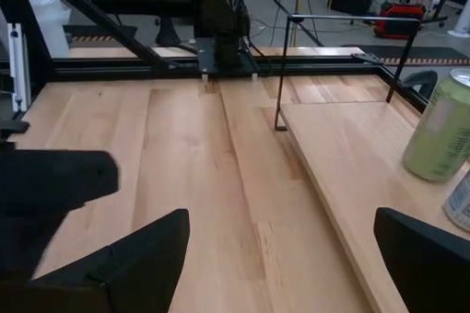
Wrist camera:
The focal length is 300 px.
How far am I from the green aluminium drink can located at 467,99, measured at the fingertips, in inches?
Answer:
around 11.5 in
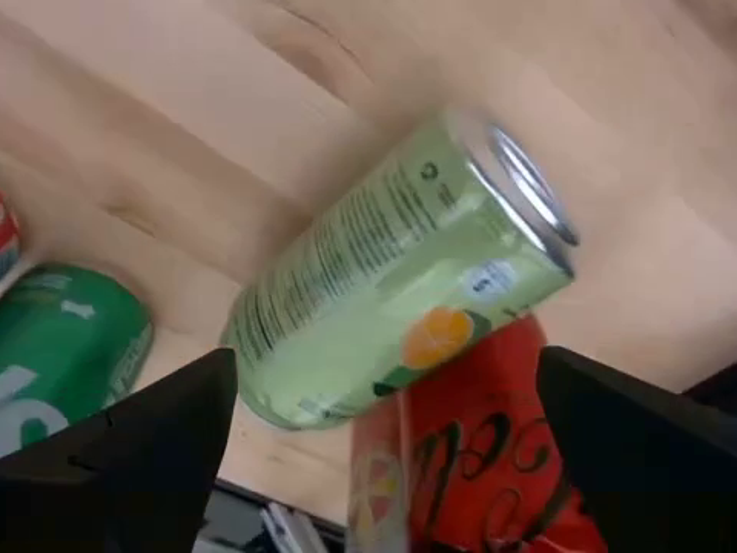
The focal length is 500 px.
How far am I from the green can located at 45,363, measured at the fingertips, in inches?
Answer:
around 5.2 in
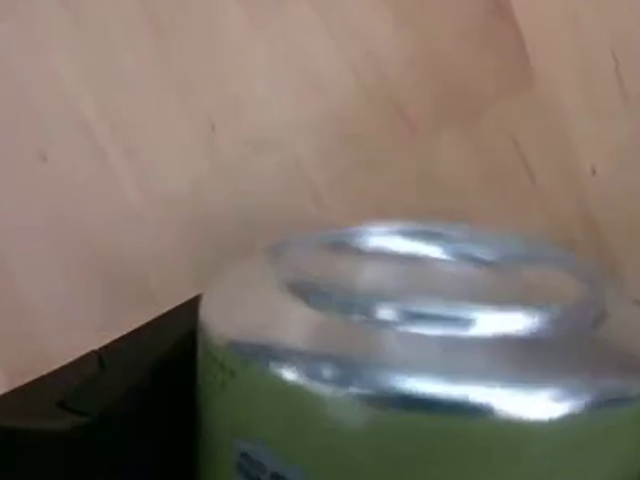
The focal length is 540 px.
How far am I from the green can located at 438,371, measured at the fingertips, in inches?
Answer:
around 1.6 in
